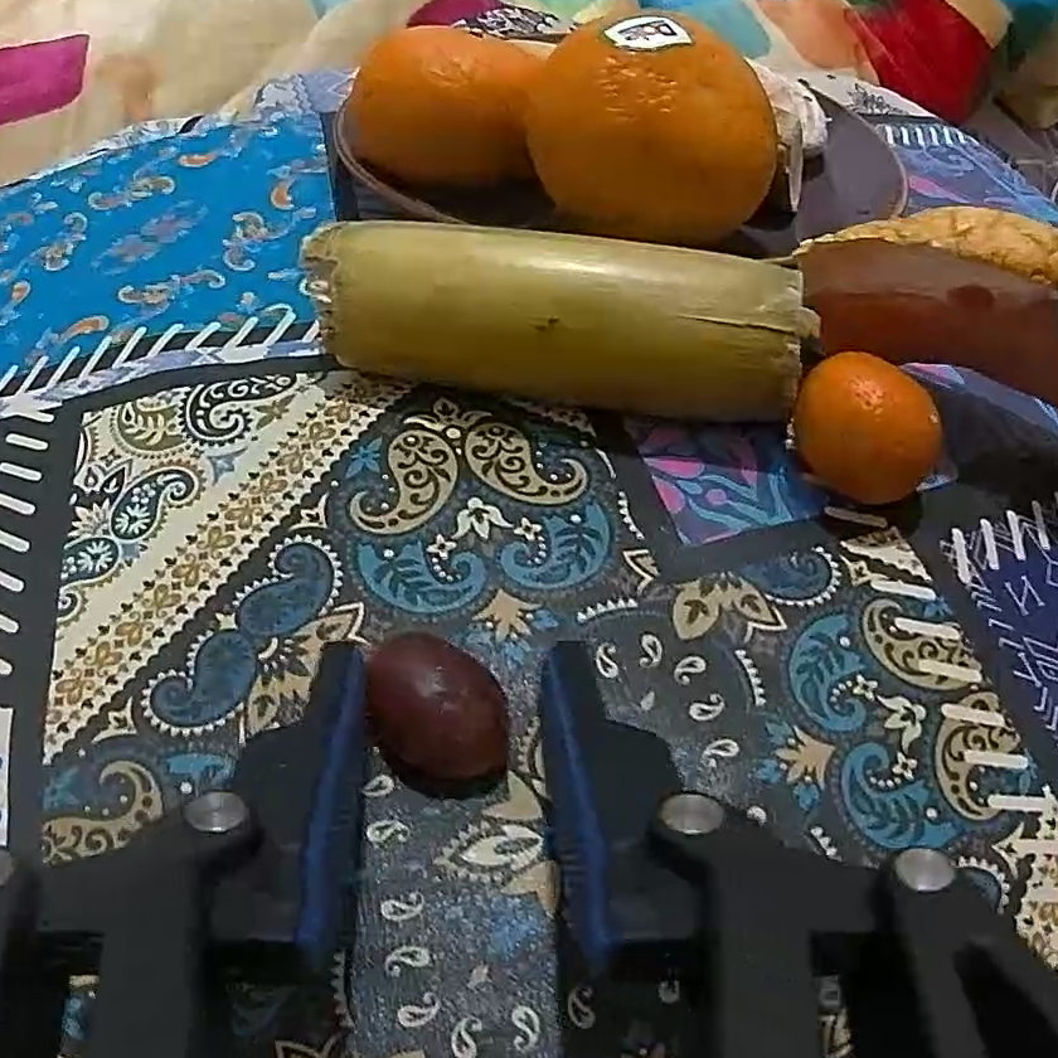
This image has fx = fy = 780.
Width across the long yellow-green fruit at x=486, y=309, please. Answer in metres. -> 0.036 m
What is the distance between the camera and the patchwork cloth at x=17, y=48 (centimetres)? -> 43.3 cm
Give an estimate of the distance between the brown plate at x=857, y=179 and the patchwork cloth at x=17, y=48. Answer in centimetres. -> 54.1 cm
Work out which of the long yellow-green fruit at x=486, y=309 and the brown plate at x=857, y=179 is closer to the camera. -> The long yellow-green fruit
